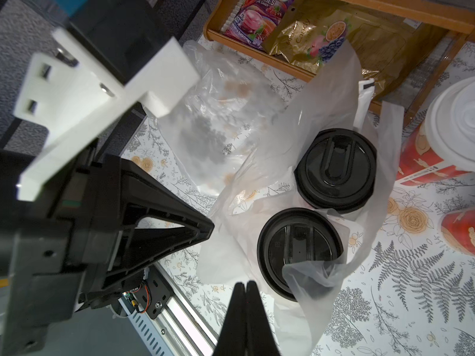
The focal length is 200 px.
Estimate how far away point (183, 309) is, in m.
0.416
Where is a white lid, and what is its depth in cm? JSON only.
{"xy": [474, 122], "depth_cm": 18.1}
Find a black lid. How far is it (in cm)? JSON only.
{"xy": [334, 173], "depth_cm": 21.2}
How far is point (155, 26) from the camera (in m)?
0.084
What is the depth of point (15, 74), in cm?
36.9
